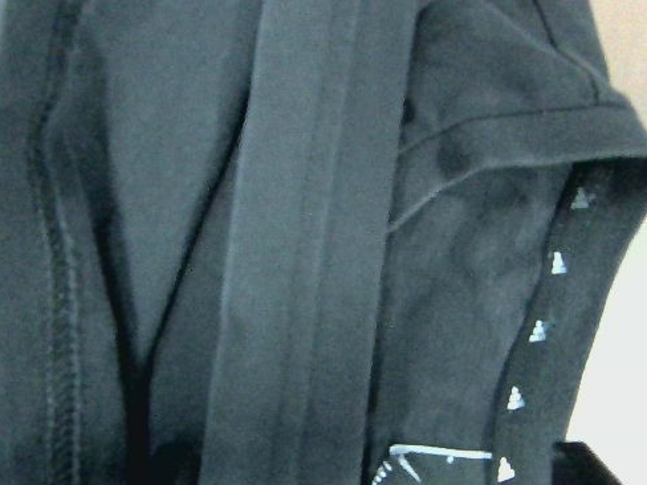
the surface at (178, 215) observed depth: 15 cm
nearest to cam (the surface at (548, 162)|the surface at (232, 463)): The surface at (232, 463)
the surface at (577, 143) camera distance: 17 cm
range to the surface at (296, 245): 15 cm
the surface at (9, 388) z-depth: 13 cm
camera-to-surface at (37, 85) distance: 15 cm
